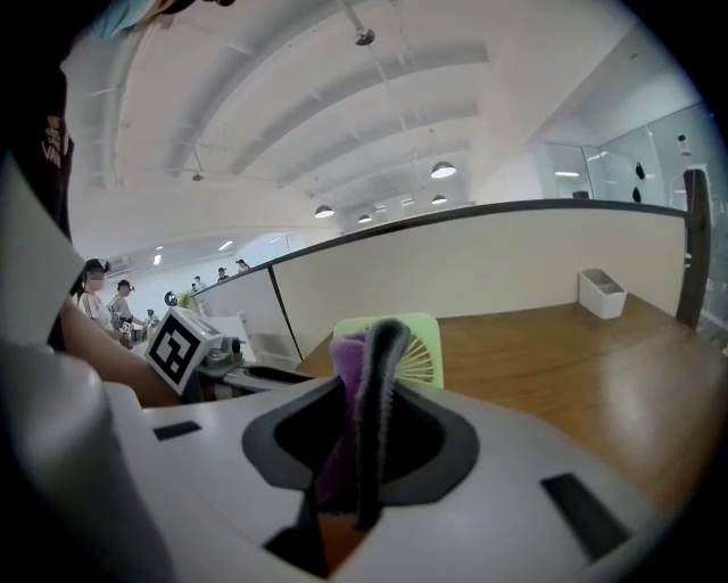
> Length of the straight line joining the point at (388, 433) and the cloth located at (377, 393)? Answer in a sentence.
The actual distance between the point at (388, 433) and the cloth located at (377, 393) is close to 0.029 m.
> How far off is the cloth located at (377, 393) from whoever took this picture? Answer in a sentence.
The distance between the camera and the cloth located at (377, 393) comes out to 0.077 m.
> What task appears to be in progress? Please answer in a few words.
Gripping a fuzzy cloth
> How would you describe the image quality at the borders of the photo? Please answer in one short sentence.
The borders are dark and distorted by the wide-angle lens.
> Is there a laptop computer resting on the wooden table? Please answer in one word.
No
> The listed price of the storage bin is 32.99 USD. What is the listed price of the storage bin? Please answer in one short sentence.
The listed price of the storage bin is 32.99 USD.
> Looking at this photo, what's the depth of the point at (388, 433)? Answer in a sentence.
From the viewpoint of this photo, the point at (388, 433) is 0.078 m away.
